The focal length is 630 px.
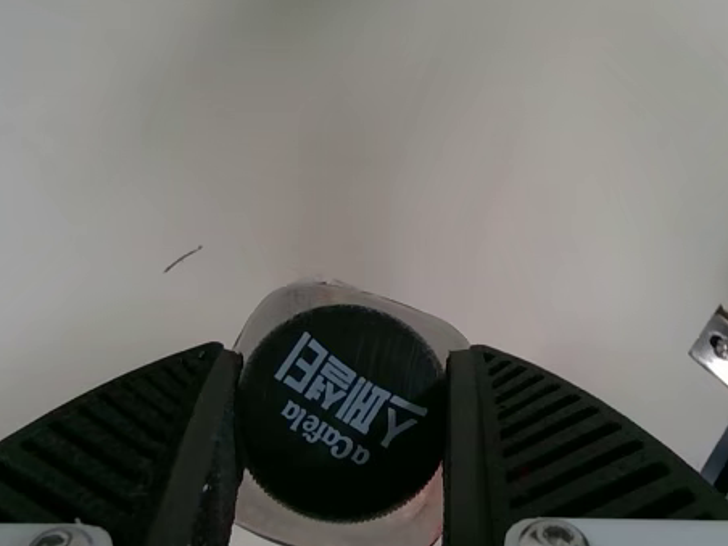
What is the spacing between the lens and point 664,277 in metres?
0.353

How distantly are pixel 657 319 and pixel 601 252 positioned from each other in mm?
49

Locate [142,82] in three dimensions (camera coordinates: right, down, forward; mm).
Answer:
(-124, -106, 361)

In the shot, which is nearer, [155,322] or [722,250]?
[155,322]

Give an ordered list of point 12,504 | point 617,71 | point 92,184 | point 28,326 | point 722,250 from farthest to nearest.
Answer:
point 617,71 → point 722,250 → point 92,184 → point 28,326 → point 12,504

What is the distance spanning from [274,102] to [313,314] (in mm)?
272

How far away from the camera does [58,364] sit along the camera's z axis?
306 millimetres

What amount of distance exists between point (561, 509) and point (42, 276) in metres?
0.305

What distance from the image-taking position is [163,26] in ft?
1.229

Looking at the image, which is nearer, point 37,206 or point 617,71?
point 37,206

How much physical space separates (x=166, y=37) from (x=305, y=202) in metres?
0.129

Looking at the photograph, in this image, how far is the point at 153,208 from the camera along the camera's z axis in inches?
13.25

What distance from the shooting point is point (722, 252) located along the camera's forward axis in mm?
363

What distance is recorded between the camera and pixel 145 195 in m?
0.339

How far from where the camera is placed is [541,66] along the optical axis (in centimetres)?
39.3

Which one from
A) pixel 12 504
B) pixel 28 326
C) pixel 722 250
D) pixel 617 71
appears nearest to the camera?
pixel 12 504

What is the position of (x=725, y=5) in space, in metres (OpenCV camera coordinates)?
(0.249, -0.184, 0.427)

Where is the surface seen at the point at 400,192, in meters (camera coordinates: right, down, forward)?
(0.021, -0.045, 0.354)

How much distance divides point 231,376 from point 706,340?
12.43 inches

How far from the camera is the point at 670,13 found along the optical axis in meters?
0.419

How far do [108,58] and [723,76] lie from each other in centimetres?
38.2

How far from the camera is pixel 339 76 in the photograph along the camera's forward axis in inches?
14.79

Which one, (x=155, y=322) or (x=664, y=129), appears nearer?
(x=155, y=322)
